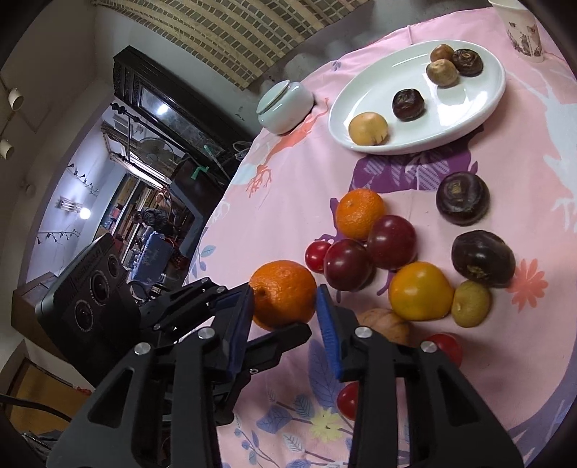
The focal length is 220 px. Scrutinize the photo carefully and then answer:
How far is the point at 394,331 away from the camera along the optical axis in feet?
0.366

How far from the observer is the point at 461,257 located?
93mm

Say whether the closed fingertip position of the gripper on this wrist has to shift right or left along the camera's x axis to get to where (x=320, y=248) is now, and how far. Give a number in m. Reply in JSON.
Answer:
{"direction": "right", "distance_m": 0.030}

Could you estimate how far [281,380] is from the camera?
178mm

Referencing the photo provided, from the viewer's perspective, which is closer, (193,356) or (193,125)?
(193,356)

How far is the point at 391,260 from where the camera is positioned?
0.137 meters

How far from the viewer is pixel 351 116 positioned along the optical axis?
279 mm

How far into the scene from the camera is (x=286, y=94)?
396 millimetres

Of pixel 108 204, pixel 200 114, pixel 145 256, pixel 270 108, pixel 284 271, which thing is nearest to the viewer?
pixel 284 271

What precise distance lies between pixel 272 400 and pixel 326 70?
67.6cm

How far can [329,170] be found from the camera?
0.901ft

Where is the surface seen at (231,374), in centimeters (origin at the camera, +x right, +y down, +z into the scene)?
(-1.9, 4.9, 6.6)

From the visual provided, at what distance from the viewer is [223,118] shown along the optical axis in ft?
5.004

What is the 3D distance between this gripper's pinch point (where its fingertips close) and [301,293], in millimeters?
9

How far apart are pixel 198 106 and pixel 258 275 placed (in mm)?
1592

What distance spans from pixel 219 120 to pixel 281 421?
167.9cm

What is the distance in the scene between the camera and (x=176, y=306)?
0.513 ft

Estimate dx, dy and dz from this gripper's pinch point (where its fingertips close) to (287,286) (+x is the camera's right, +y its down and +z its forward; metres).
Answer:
(0.000, -0.006, 0.001)

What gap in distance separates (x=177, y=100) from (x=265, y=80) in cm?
62.7

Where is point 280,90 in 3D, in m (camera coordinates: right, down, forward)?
(-0.011, -0.300, 0.391)

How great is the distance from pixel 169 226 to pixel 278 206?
311.0 cm

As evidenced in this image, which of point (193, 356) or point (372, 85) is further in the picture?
point (372, 85)

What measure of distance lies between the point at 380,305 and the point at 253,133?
171.3 centimetres

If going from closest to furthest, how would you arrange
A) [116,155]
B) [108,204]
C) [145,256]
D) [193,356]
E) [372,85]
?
[193,356] → [372,85] → [145,256] → [116,155] → [108,204]

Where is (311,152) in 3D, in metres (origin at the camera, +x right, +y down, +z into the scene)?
(0.040, -0.130, 0.331)

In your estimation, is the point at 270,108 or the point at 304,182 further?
the point at 270,108

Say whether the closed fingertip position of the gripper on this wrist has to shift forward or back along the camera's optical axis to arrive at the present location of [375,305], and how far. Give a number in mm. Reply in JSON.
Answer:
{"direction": "forward", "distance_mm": 25}
